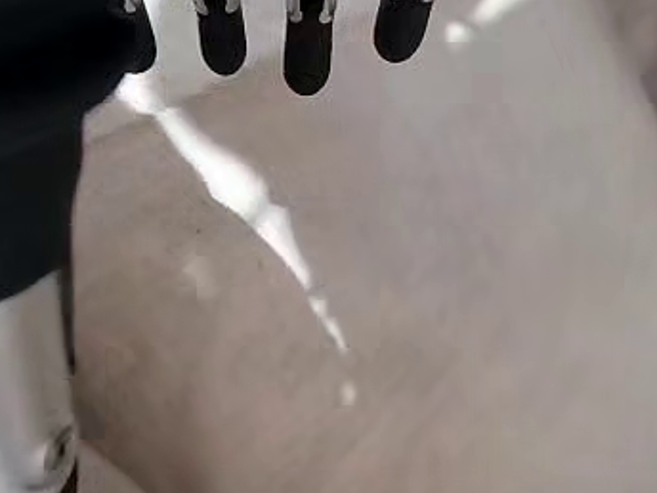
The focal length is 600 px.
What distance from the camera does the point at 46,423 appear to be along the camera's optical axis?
9.8cm

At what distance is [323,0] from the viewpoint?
0.17 metres

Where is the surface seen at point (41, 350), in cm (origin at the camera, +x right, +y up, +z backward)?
(-4.6, -1.7, -9.1)

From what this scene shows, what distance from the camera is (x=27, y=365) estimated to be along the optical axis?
0.295 feet

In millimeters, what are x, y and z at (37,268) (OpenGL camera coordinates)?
(-43, -3, -84)

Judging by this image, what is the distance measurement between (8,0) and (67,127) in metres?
0.02

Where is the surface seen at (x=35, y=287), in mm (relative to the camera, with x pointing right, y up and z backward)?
(-45, -6, -87)

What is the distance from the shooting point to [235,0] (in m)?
0.17

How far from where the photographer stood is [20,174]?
0.07 m

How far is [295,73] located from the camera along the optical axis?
18.6cm

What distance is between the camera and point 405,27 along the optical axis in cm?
17.7

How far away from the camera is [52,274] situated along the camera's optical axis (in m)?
0.09

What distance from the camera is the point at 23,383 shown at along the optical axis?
0.298 feet
